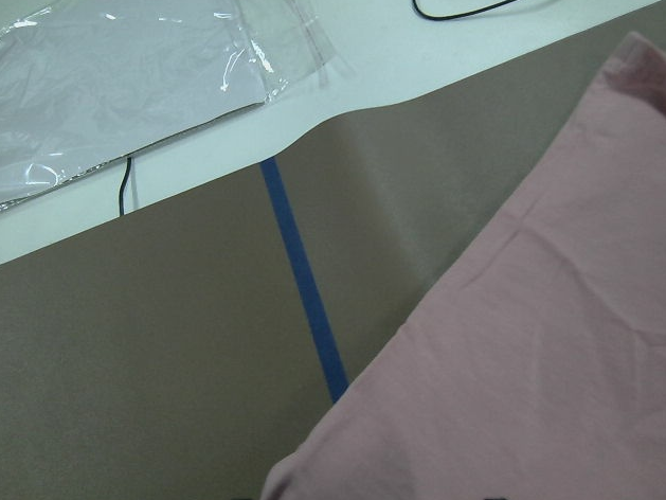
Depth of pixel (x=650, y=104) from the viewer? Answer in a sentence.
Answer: The estimated depth of pixel (x=650, y=104) from the camera is 0.268 m.
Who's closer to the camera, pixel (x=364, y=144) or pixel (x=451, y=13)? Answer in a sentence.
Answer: Looking at pixel (x=364, y=144) and pixel (x=451, y=13), the camera sits closer to pixel (x=364, y=144).
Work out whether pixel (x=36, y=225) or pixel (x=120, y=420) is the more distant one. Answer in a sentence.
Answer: Given pixel (x=36, y=225) and pixel (x=120, y=420), the farther one from the lens is pixel (x=36, y=225).
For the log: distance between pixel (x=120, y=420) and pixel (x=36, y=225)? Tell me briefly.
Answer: Straight-line distance, pixel (x=120, y=420) to pixel (x=36, y=225): 0.299 m.
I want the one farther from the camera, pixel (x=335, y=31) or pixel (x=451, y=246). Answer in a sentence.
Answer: Comparing pixel (x=335, y=31) with pixel (x=451, y=246), the object at greater depth is pixel (x=335, y=31).
